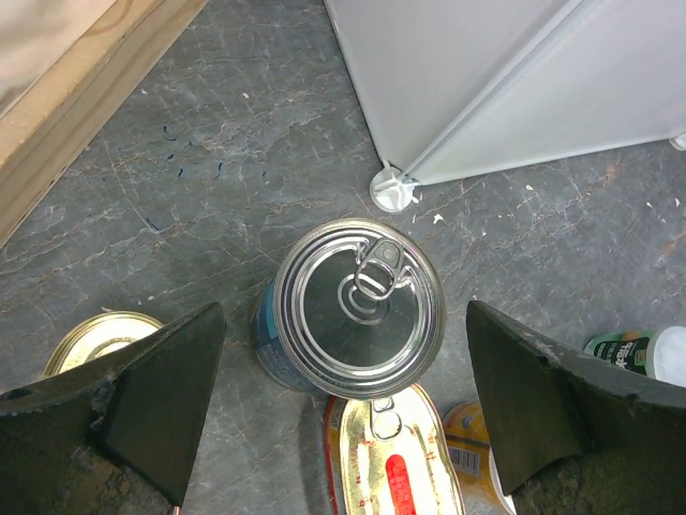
- distance camera the floor can at [348, 322]
[A] 5.3 cm
[B] 10.2 cm
[C] 19.5 cm
[D] 2.8 cm
- [C]
- Which way must you shift to be aligned with the green-label white-lidded can at [654, 353]: left or right?
[A] left
[B] right
- [B]
- Along the gripper's pointing direction, would the green-label white-lidded can at [654, 353] lie beyond a 4.1 cm advance?
[A] Yes
[B] No
- [A]
- Checking alignment with the orange can at [465, 431]: does the arm go left or right?
[A] right
[B] left
- [A]
- If the hand keeps moving straight where it points, how far until the fingertips are level with the orange can at [465, 431]? I need it in centimetres.
- 0.6 cm
